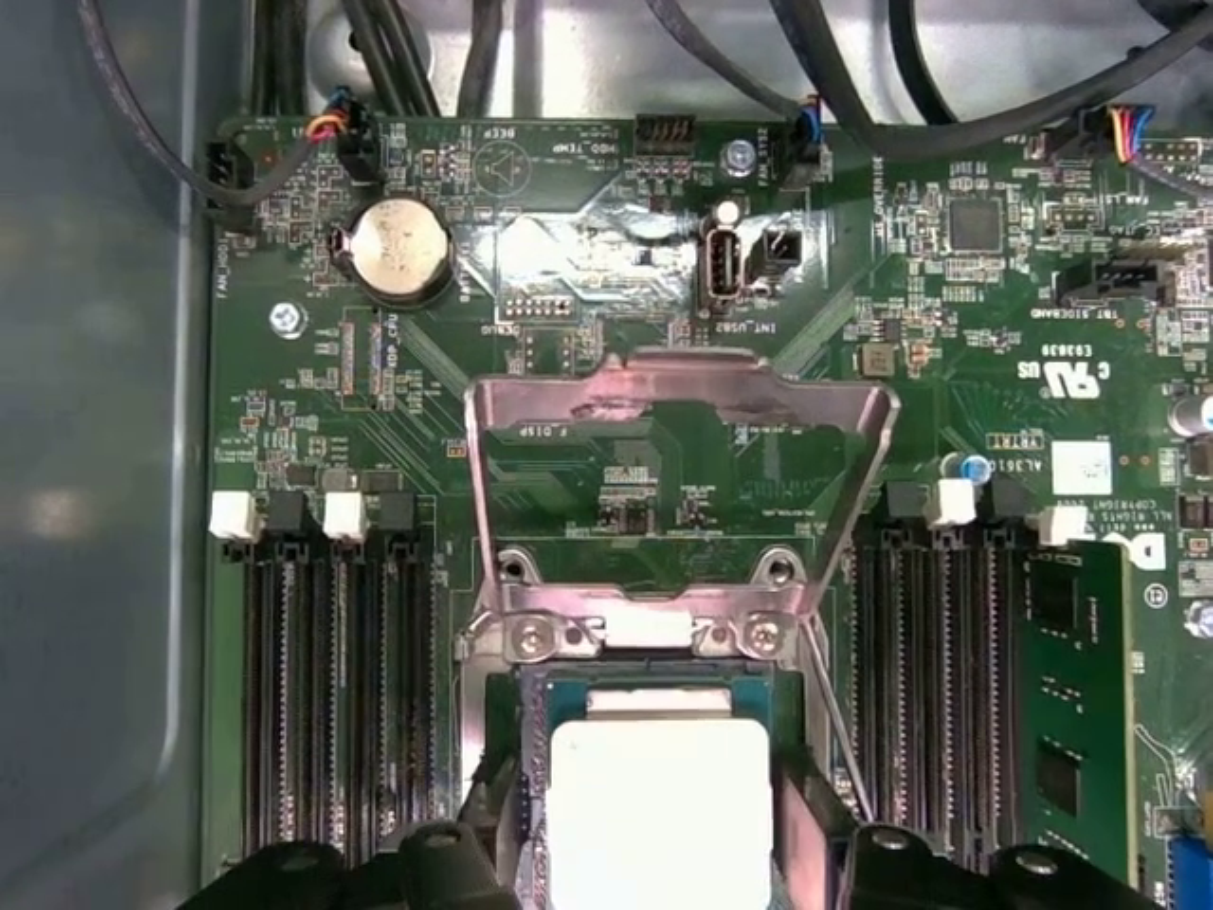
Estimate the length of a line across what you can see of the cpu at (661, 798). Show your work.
Actual size ≈ 4.3 cm
Endpoints: (546, 798), (772, 798)
Size in pixels = 772 - 546 = 226 px
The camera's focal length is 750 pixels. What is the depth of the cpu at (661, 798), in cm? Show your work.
Depth = focal length * actual size / size in pixels = 750 * 4.3 / 226 = 14.3 cm
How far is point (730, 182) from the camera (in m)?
0.161
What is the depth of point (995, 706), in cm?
15.4
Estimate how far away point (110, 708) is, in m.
0.126
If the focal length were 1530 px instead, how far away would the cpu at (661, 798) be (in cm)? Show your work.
Depth = focal length * actual size / size in pixels = 1530 * 4.3 / 226 = 29.1 cm
